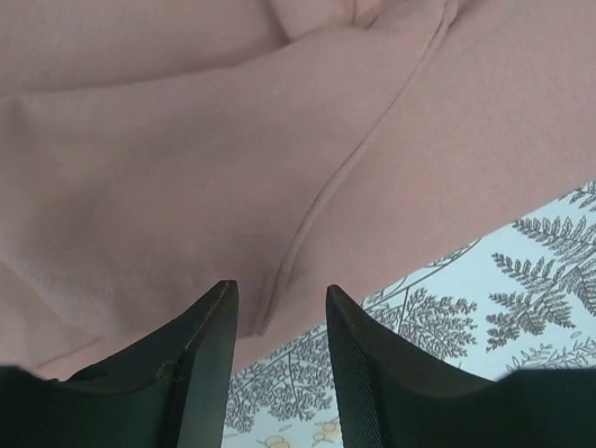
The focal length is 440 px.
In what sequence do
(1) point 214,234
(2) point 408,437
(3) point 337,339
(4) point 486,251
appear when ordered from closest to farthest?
(2) point 408,437, (3) point 337,339, (1) point 214,234, (4) point 486,251

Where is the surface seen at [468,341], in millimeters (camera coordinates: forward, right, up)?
(205, 79, -55)

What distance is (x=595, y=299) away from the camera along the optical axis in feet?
0.651

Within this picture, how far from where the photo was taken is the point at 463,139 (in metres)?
0.160

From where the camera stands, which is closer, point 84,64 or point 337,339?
point 337,339

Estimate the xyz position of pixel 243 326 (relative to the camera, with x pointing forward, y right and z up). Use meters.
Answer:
(0.181, -0.023, -0.043)

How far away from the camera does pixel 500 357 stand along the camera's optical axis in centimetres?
21.2

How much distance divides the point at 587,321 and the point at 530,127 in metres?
0.104

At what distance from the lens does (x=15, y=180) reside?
144 mm

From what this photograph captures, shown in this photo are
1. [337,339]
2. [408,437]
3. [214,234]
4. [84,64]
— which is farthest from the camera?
[214,234]

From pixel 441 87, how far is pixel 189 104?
0.274 ft

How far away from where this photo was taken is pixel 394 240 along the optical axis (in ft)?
0.574

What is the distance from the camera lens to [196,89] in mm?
135

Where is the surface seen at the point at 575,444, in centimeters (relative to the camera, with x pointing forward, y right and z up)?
(3.0, 1.9, -1.5)

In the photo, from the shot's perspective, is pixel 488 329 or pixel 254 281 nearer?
pixel 254 281

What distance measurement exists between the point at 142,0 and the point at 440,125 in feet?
0.343

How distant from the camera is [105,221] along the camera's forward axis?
6.17 inches

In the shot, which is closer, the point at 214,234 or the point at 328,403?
the point at 214,234

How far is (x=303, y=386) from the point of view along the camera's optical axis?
0.698ft

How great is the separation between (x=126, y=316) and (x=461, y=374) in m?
0.133

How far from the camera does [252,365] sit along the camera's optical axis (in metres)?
0.205

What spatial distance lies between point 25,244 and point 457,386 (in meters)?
0.156

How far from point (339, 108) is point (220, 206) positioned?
2.11 inches
